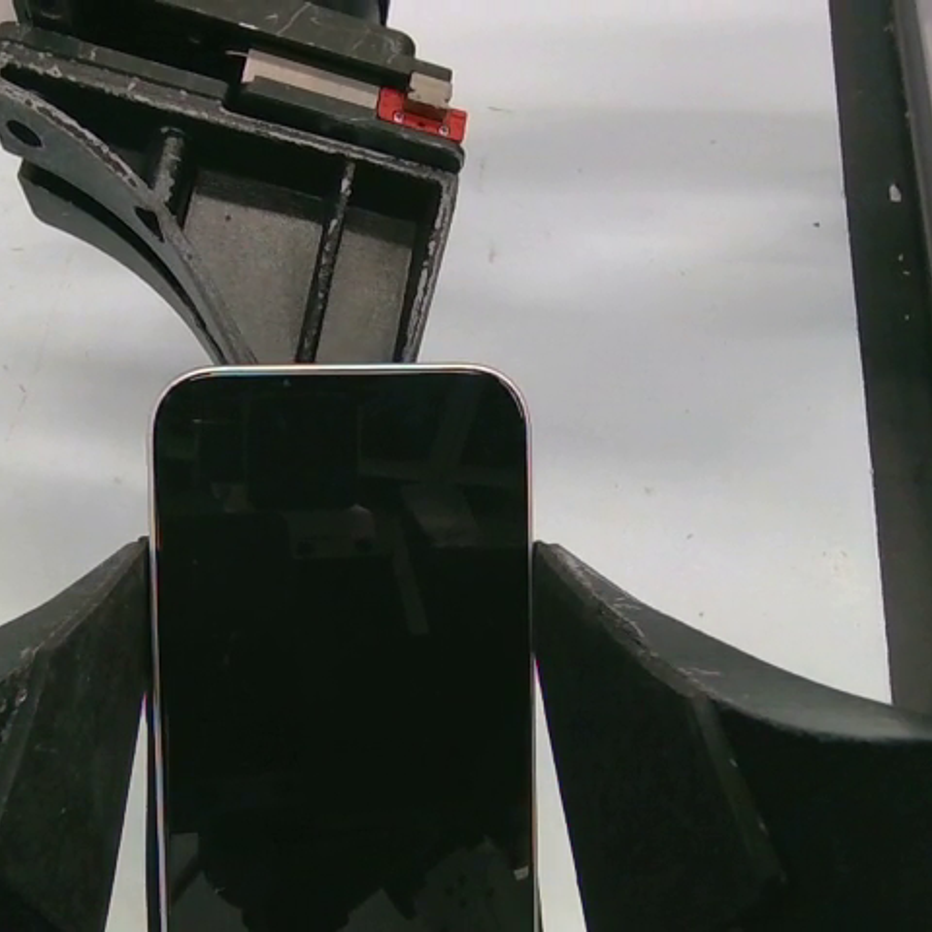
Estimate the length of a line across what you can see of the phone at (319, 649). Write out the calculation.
Real size ≈ 6.9 cm
Opposite edges: (153, 652), (528, 647)
Apparent size = √((528 - 153)² + (652 - 647)²) = 375 px
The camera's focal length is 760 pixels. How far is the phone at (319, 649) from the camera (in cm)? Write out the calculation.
Distance = focal length · real size / apparent size = 760 · 6.9 / 375 = 14.0 cm
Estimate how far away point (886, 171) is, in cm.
36.9
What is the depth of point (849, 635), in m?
0.282
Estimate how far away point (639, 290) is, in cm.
36.0
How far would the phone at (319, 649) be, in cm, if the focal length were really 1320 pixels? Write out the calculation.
Distance = focal length · real size / apparent size = 1320 · 6.9 / 375 = 24.3 cm
